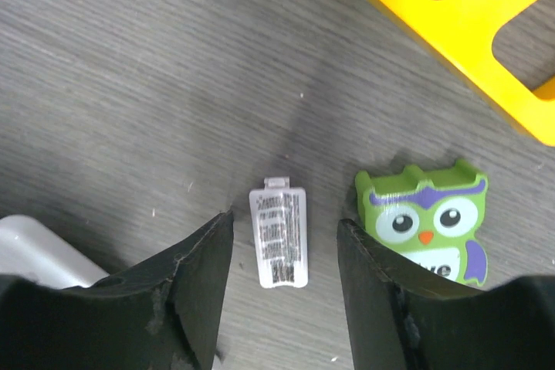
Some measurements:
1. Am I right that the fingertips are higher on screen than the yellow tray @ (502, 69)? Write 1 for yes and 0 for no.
0.
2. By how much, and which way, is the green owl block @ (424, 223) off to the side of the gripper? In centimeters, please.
Best guess: 5.7 centimeters right.
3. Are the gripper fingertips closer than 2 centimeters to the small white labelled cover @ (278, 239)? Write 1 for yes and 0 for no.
1
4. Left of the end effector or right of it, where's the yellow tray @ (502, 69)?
I'm going with right.
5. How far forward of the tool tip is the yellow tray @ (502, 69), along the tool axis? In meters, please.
About 0.020 meters, forward only.
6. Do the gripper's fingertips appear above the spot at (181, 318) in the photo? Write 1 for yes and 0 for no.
1.
